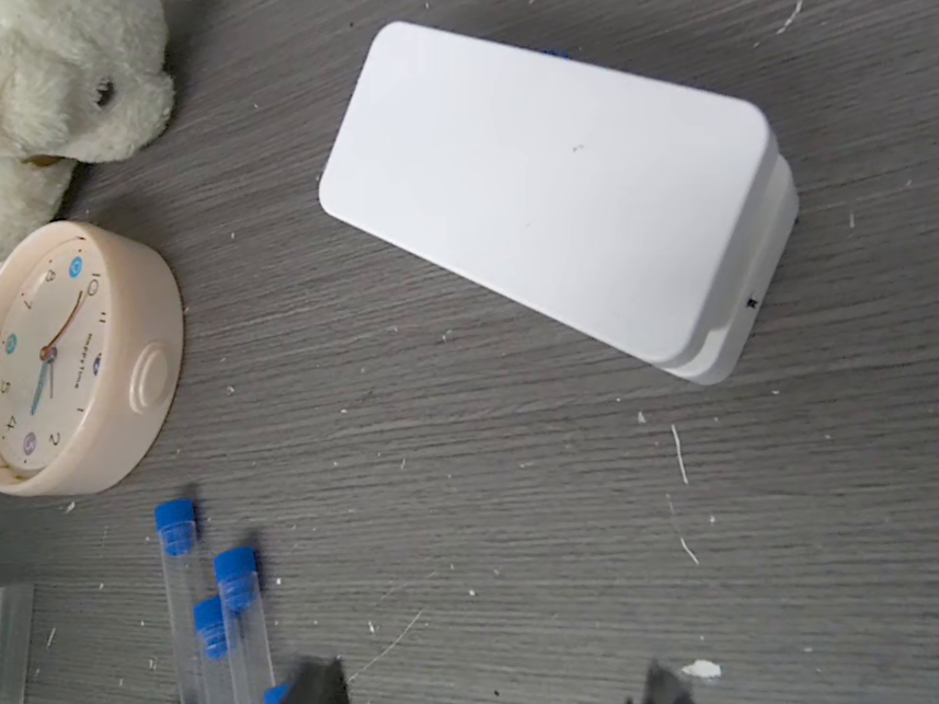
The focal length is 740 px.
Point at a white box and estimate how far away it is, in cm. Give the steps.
Pixel: (600, 191)
Endpoints: (517, 301), (607, 69)
Apparent span = sqrt((607 - 517)^2 + (301 - 69)^2) = 249 px
True span ≈ 6.5 cm
Distance from the camera = focal length * true span / apparent span = 740 * 6.5 / 249 = 19.3 cm
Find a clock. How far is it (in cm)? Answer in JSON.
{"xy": [76, 337], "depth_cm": 34.8}
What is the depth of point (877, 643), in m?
0.19
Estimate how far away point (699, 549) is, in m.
0.22
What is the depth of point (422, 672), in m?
0.26
